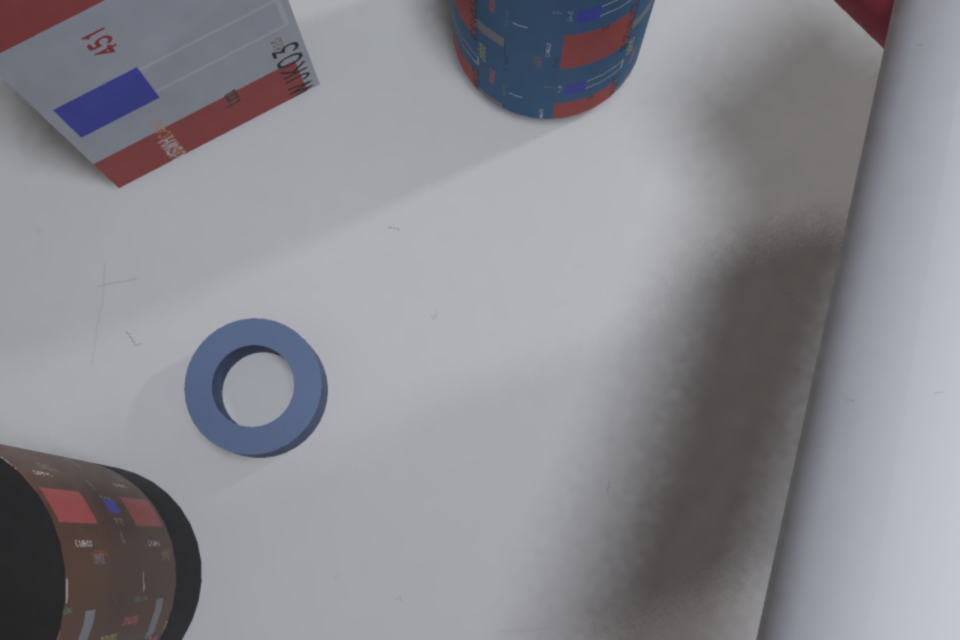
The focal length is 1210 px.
est. distance point <761, 604> to point <445, 8> (cm) = 27.8
measured depth of point <445, 8> (cm) = 51.9
point-to-point distance point <452, 4>–point <844, 489> (cm) = 31.1
point <771, 522> distance from lens (cm) = 47.9
estimated depth of point <603, 288> (cm) = 49.6
more distant of point <844, 489> / point <761, 604> = point <761, 604>
point <452, 4> observed depth (cm) = 46.4
point <56, 343> depth (cm) = 49.4
